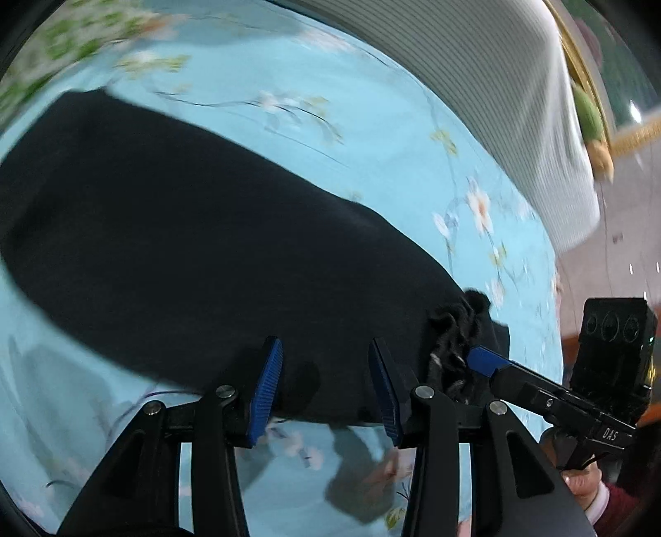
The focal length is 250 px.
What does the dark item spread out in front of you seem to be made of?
Soft black fabric.

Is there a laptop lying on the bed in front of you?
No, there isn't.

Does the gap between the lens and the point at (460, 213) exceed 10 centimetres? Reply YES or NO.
YES.

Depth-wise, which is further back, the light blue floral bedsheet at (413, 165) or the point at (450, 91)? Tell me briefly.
Looks like the point at (450, 91).

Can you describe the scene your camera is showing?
A piece of black fabric, bunched up at one end, lies on a light blue sheet printed with flowers and branches. Black grippers with blue pads reach in from the bottom and right, and part of a person's hand shows near the lower right. A pale ribbed cloth, a shiny tiled floor and a gold-framed surface are visible toward the upper right.

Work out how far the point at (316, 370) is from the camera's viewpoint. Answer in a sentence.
It's about 13.3 centimetres away.

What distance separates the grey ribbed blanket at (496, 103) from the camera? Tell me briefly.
29.4 centimetres from the camera.

